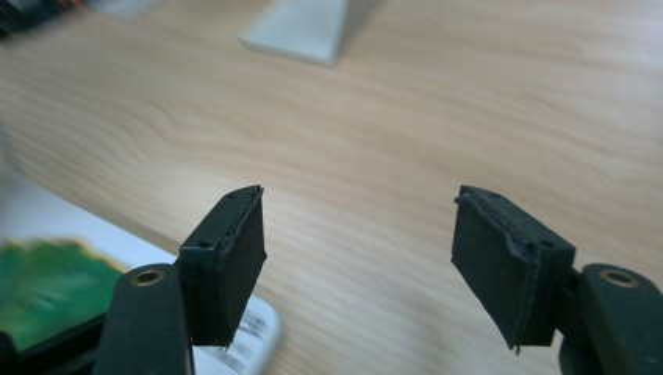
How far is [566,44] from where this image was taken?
0.732ft

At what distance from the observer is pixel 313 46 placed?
0.247 metres

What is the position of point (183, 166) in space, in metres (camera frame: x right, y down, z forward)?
(-0.086, -0.012, 0.197)

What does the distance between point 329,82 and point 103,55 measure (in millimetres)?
196

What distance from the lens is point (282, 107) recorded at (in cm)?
21.7

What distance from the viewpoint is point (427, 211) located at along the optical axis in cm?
16.4

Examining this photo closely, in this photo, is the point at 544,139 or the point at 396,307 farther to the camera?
the point at 544,139

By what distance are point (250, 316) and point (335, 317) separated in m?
0.034

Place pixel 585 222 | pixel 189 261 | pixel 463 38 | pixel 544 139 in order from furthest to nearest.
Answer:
1. pixel 463 38
2. pixel 544 139
3. pixel 585 222
4. pixel 189 261

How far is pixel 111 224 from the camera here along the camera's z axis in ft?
0.554

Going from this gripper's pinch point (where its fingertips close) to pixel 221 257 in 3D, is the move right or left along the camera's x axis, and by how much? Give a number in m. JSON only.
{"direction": "left", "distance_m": 0.029}

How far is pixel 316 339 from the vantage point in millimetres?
137

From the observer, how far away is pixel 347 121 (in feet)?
0.668

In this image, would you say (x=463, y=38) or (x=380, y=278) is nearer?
(x=380, y=278)

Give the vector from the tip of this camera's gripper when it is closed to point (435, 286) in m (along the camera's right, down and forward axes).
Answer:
(0.035, 0.036, 0.031)

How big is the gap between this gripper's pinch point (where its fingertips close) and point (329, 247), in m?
0.052

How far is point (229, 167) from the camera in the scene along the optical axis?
19.3 centimetres

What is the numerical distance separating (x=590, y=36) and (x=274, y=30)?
0.222 m

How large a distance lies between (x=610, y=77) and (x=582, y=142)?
0.061m

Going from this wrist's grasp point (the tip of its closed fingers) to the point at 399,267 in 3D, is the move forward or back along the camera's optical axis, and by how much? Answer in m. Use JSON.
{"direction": "forward", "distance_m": 0.037}

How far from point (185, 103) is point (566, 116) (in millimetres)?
234

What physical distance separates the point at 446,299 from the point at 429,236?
2.9 centimetres

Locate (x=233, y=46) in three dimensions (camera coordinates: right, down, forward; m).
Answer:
(-0.076, -0.110, 0.264)

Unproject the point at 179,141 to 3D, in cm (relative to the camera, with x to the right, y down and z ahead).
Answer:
(-9.4, -2.8, 21.0)

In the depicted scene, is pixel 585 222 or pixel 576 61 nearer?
pixel 585 222

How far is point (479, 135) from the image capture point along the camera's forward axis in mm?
187

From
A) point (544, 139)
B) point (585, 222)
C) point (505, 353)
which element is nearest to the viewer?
point (505, 353)
